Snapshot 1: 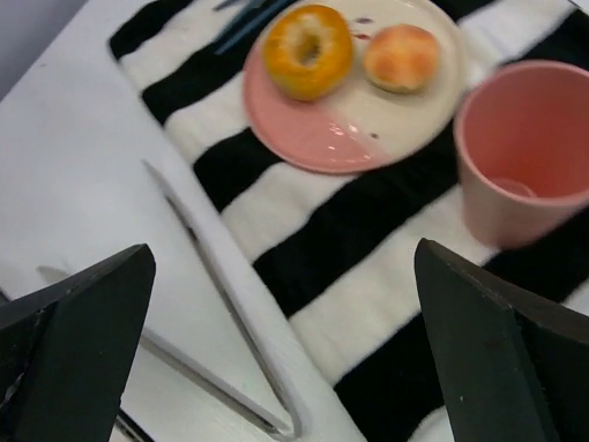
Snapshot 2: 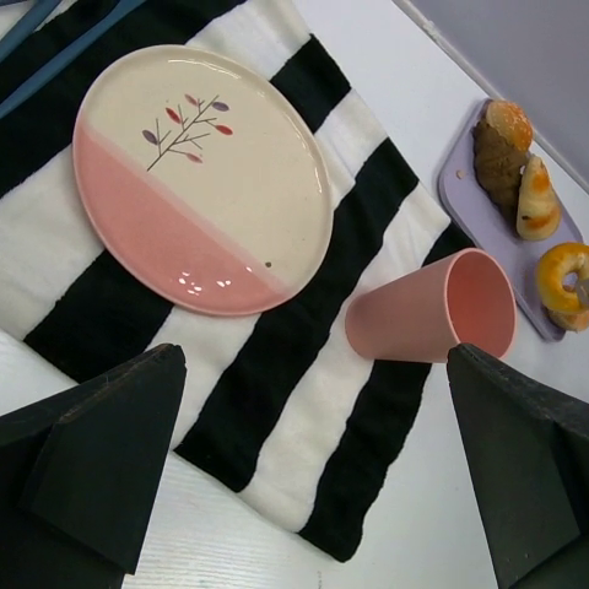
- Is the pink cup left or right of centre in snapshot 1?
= right
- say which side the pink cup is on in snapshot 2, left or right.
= right
